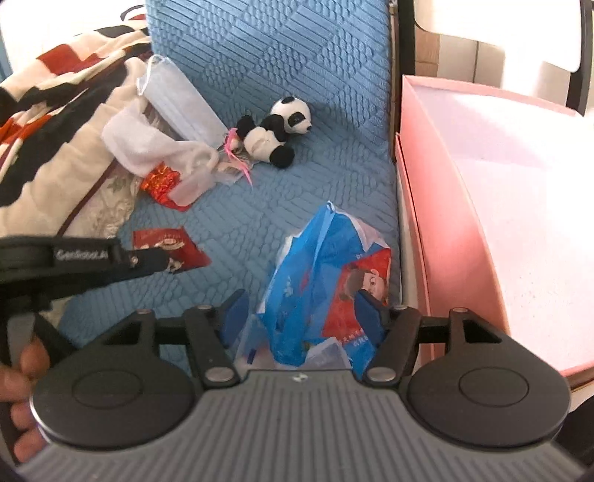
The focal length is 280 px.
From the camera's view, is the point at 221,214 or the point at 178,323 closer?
the point at 178,323

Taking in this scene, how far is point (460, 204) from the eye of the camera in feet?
0.440

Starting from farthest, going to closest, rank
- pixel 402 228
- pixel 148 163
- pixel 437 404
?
pixel 148 163 > pixel 402 228 > pixel 437 404

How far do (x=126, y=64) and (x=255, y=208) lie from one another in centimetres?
35.9

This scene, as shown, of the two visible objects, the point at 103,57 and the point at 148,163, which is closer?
the point at 148,163

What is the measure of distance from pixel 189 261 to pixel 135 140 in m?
0.218

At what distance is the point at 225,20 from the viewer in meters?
0.288

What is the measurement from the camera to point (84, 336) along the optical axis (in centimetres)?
21.6

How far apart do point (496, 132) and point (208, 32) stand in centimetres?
43.1

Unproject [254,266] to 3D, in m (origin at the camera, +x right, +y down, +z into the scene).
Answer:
(-0.046, 0.035, 0.262)

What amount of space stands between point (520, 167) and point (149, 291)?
52.5 cm

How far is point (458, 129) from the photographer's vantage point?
0.313 m

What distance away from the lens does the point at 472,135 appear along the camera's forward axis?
1.030ft

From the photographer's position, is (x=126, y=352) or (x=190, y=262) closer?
(x=126, y=352)

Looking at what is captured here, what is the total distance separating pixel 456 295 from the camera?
135mm

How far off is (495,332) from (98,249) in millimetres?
178

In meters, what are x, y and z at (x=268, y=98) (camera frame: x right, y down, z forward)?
(-0.050, -0.198, 0.378)

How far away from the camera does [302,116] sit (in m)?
0.347

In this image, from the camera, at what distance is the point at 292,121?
0.350m

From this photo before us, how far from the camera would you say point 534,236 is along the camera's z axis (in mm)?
238

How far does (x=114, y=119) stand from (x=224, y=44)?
0.185 meters

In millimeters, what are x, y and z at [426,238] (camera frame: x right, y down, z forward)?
(101, 7, 209)

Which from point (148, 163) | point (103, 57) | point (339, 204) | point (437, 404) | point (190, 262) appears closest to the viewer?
point (437, 404)
